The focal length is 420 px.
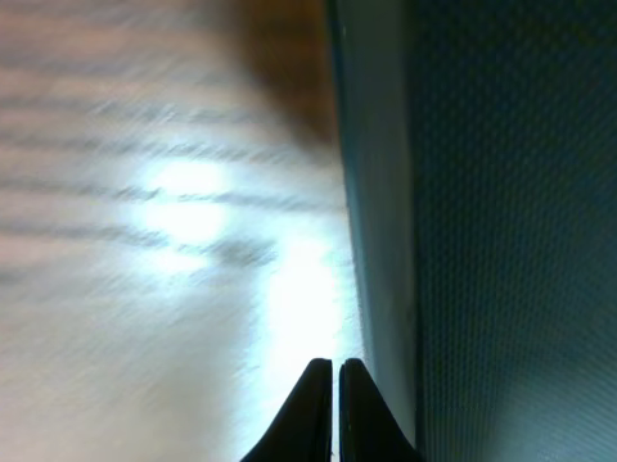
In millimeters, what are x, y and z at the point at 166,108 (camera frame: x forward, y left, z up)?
(112, 37, 32)

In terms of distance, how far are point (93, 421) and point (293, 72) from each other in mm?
160

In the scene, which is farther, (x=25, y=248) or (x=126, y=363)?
(x=126, y=363)

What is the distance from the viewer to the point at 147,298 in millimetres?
144

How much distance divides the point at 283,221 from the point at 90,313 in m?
0.07

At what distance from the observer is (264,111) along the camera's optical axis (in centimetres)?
11.3

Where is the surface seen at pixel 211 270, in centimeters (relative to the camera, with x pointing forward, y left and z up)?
(13.9, 3.1, -1.3)

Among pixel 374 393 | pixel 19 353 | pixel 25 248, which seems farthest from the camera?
pixel 19 353

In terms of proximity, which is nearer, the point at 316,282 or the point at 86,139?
the point at 86,139

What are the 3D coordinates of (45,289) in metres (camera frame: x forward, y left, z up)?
(0.141, 0.085, -0.019)

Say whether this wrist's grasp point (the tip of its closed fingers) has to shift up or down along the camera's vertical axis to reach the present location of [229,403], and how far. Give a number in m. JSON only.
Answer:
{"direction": "down", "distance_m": 0.037}

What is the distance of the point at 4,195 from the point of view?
12.3cm

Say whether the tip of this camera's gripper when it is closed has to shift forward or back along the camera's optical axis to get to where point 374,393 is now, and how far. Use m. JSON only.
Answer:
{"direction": "back", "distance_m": 0.021}

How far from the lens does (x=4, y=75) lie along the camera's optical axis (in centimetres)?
10.7

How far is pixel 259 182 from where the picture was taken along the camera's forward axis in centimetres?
12.4

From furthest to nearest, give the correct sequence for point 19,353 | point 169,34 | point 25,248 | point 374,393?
1. point 19,353
2. point 25,248
3. point 169,34
4. point 374,393

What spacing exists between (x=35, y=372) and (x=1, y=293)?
0.04m

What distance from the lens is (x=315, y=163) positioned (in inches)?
4.77

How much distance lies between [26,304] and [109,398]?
0.05 m

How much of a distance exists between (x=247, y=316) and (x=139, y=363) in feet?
0.15

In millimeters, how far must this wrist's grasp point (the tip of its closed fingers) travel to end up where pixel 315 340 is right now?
62

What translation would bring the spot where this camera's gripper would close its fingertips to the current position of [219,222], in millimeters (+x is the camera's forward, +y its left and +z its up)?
(35, 32, 36)

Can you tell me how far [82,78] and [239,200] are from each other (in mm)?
50

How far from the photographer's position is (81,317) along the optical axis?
0.483ft

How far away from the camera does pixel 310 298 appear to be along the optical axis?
0.15 m

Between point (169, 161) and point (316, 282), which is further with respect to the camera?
point (316, 282)

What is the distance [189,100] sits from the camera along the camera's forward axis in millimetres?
111
